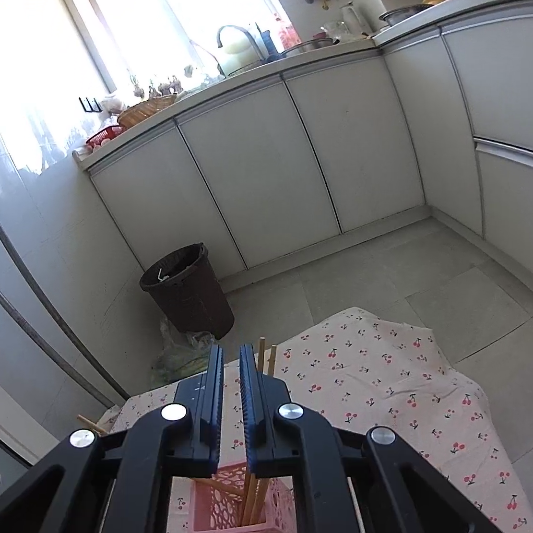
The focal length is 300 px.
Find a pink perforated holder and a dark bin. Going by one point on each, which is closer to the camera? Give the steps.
Pink perforated holder: at (216, 509), depth ~ 22.9 cm
Dark bin: at (181, 281), depth ~ 88.9 cm
Comparison: 22.9 < 88.9
Closer to the camera: pink perforated holder
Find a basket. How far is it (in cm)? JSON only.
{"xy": [144, 110], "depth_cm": 97.2}
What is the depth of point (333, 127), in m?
0.889
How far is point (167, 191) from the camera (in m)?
1.034
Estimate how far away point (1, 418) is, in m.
0.328
